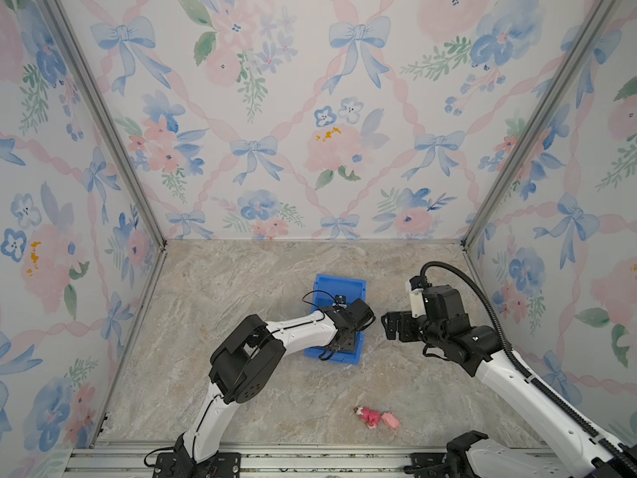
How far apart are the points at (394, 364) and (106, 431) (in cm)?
78.7
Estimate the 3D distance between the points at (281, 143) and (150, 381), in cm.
78.3
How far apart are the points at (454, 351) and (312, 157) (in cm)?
70.3
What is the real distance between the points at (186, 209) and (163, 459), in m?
0.78
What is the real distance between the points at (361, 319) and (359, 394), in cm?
23.7
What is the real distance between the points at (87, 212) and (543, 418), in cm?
103.8
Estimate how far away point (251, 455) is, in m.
0.79
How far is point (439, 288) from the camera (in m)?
0.63
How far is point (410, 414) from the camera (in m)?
0.84
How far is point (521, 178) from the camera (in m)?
0.98
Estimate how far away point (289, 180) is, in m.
1.06
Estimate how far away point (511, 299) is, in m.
1.02
